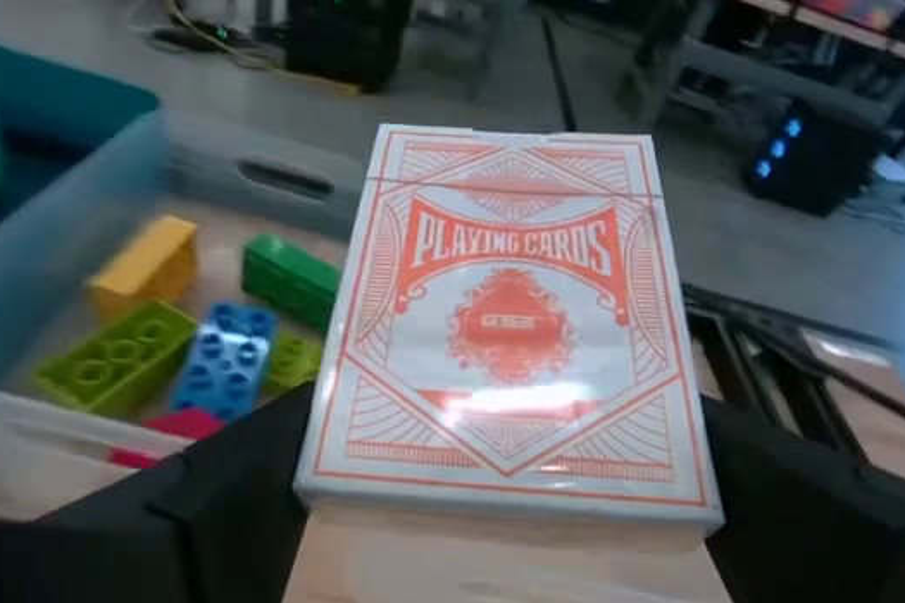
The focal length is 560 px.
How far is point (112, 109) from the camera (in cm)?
34.5
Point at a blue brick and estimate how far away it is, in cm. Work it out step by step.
Position in the image: (221, 378)
Opposite edges: (190, 353), (264, 370)
Size in the image = sqrt((264 - 190)^2 + (370 - 353)^2) = 76 px
True size ≈ 3.4 cm
Distance from the camera = focal length * true size / size in the image = 560 * 3.4 / 76 = 25.1 cm
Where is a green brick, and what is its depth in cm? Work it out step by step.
Position in the image: (102, 379)
Opposite edges: (102, 329), (145, 401)
Size in the image = sqrt((145 - 102)^2 + (401 - 329)^2) = 84 px
True size ≈ 3.8 cm
Distance from the camera = focal length * true size / size in the image = 560 * 3.8 / 84 = 25.3 cm
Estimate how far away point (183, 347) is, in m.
0.263
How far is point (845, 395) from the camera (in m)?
0.418
